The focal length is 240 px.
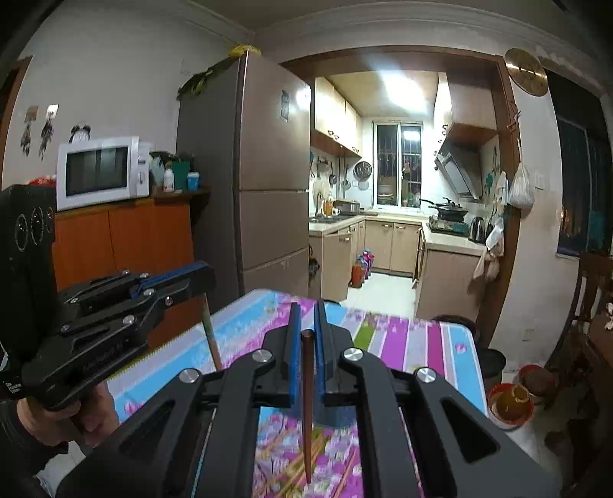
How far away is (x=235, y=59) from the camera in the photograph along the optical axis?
794 millimetres

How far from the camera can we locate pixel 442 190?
9.323ft

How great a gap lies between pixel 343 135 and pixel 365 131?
1.01m

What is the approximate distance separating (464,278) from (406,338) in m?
1.19

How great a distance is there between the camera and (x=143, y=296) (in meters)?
0.11

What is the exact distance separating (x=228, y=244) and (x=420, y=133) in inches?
131.31

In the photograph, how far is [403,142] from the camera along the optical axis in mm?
3098

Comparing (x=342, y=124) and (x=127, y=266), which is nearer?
(x=127, y=266)

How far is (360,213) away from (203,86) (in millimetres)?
2647

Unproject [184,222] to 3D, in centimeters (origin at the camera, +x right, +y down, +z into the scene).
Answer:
(-56.4, -14.2, 96.6)

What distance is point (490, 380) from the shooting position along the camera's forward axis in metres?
0.92

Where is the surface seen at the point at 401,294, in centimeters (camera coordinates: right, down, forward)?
(107.4, 46.9, 252.5)

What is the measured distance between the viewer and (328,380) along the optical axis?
0.234ft

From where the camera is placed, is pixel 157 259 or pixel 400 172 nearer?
pixel 157 259

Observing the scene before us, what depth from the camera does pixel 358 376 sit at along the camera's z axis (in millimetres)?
72

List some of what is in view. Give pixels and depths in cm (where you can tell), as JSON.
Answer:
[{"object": "tall fridge", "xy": [264, 172], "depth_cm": 102.3}, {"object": "wooden chair", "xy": [590, 306]}, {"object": "floor", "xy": [525, 436]}, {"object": "orange cabinet", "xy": [126, 245], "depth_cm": 71.7}, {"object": "flowered tablecloth", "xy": [402, 337], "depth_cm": 57.8}, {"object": "microwave", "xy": [102, 170]}]

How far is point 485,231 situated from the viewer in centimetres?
148.6

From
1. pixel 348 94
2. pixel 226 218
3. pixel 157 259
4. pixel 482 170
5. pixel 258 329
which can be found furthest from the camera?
pixel 348 94
